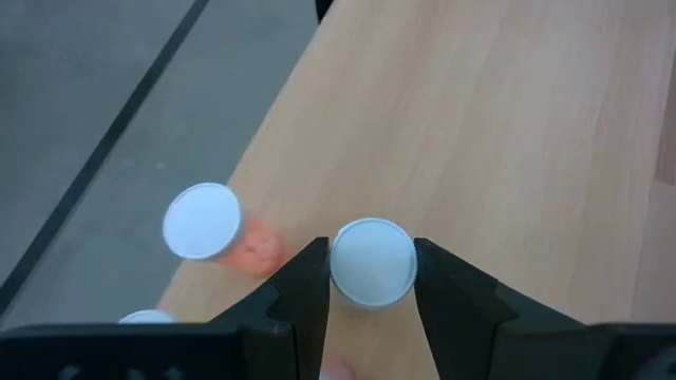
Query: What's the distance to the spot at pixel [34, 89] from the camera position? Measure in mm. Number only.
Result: 1541
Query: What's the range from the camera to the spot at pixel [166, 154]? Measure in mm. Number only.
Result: 1354
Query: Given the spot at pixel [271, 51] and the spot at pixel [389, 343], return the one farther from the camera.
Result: spot at pixel [271, 51]
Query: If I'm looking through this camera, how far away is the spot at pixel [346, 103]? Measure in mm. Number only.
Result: 192
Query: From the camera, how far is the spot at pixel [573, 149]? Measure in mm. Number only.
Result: 170
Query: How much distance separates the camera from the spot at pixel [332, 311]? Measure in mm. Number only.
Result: 154
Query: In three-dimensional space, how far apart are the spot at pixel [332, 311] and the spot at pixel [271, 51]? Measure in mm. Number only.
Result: 1520
